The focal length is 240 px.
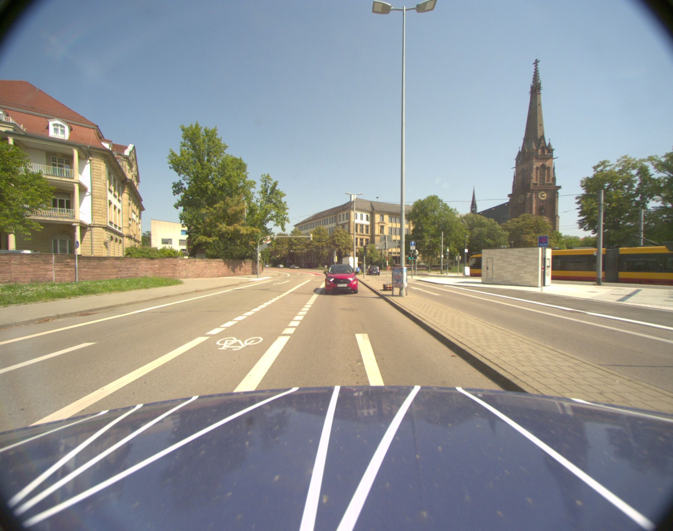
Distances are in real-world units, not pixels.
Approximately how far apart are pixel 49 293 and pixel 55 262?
1101cm

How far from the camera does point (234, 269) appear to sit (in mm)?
32130

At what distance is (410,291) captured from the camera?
1364 cm

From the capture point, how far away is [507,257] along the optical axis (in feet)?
58.5

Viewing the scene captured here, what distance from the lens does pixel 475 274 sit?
3075 centimetres

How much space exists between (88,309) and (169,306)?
257 cm

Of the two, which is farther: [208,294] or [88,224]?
[88,224]

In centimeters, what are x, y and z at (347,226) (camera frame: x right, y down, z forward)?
(318, -1345, 7671)

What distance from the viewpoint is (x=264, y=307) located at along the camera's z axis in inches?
382

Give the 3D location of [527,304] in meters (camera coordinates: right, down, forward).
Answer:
(8.02, 1.53, 10.01)

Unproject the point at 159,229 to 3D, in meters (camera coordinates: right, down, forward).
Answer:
(-55.37, -12.07, 73.51)

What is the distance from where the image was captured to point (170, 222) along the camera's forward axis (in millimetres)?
74975

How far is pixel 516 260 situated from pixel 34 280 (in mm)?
32154

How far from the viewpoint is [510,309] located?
8772 millimetres

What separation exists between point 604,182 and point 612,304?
5576cm

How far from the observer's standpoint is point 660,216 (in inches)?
1510

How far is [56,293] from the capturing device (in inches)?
444

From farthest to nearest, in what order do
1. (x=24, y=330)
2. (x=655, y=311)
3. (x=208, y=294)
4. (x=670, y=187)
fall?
(x=670, y=187), (x=208, y=294), (x=655, y=311), (x=24, y=330)

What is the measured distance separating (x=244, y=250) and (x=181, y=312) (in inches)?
905

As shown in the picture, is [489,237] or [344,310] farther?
[489,237]

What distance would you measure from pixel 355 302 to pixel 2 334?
34.2 feet

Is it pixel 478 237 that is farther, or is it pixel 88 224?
pixel 478 237

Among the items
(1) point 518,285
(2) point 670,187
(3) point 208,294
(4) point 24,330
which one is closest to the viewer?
(4) point 24,330
